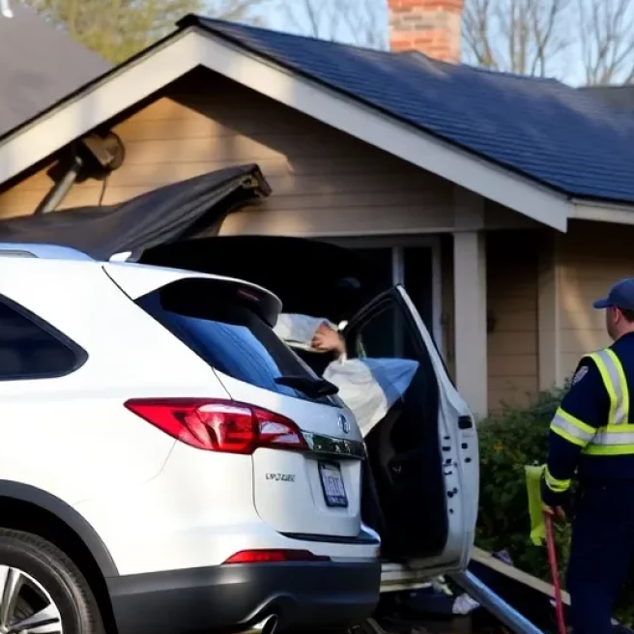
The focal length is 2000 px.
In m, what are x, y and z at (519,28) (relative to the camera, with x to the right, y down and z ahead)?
(6.07, -8.65, 60.12)

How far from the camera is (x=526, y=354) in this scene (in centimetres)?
1619

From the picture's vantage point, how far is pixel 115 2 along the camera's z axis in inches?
1707

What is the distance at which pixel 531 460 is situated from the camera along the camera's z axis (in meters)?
11.8

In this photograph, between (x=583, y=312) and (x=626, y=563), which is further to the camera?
(x=583, y=312)

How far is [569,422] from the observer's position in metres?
8.79

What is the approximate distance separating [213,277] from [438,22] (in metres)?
14.0

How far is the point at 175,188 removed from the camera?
15.8 meters

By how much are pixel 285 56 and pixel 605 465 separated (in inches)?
306

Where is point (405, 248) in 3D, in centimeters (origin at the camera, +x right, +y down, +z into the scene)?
(72, -55, 1622)

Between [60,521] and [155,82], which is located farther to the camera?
[155,82]

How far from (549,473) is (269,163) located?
7683mm

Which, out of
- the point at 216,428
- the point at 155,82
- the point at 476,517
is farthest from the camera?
the point at 155,82

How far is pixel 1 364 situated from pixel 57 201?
8.95 m

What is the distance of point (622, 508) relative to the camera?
883cm

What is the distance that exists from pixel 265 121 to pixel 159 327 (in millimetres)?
8442

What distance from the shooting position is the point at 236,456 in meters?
7.76

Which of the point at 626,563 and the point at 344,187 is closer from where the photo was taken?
the point at 626,563

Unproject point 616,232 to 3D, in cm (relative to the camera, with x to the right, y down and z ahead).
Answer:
(251, -71, 1679)

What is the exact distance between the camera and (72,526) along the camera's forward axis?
773cm

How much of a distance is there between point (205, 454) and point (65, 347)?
0.75 metres

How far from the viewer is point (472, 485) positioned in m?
9.95

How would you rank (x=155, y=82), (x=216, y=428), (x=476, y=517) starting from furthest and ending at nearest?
(x=155, y=82)
(x=476, y=517)
(x=216, y=428)
